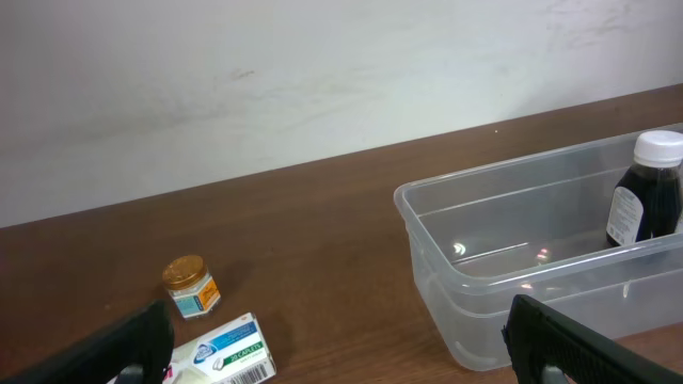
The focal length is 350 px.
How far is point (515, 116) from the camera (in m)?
0.66
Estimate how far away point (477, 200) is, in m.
0.32
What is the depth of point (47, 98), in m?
0.50
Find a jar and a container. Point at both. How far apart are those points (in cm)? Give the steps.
Jar: at (186, 276), depth ≈ 31.5 cm
Container: at (506, 219), depth ≈ 33.5 cm
Gap across the image ≈ 30.6 cm
Depth gap = 33.5 - 31.5 = 2.0 cm
Straight-line distance = sqrt(gap across the image^2 + depth gap^2) = sqrt(30.6^2 + 2.0^2) = 30.7 cm
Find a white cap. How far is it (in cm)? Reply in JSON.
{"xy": [657, 153], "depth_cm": 26.9}
